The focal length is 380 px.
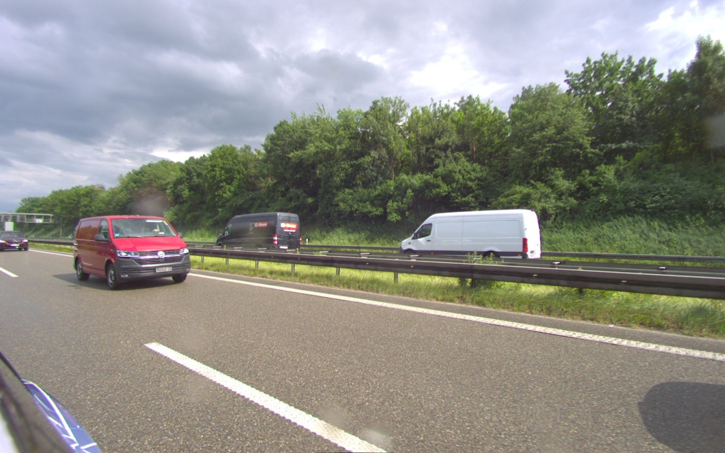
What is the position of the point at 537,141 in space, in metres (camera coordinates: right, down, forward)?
(16.20, -7.27, 33.68)

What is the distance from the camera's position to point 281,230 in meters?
20.2

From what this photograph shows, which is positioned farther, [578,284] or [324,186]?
[324,186]

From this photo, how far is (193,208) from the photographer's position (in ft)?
252

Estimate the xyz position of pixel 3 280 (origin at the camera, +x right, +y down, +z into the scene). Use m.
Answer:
(-11.80, 1.78, 12.60)

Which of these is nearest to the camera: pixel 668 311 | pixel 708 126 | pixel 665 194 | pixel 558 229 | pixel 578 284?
pixel 668 311

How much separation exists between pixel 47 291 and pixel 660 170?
38674 mm

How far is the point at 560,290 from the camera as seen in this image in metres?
6.93

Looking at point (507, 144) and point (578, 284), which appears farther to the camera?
point (507, 144)

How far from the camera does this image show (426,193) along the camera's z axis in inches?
1512

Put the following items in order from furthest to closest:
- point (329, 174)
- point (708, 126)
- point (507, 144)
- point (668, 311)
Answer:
1. point (329, 174)
2. point (507, 144)
3. point (708, 126)
4. point (668, 311)

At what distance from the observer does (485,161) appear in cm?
4369

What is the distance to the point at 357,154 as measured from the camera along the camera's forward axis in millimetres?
51644

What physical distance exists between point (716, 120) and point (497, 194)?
1686 cm

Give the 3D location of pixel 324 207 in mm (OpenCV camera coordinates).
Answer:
(-4196, -2244, 48980)

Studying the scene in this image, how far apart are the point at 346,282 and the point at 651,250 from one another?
24.4m

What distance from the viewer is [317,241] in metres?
18.8

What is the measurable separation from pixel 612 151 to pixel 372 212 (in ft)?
77.5

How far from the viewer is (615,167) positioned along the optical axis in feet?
98.9

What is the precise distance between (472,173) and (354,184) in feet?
58.0

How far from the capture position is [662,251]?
79.2ft

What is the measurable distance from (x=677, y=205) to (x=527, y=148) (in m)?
11.9

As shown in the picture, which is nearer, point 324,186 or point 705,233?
point 705,233
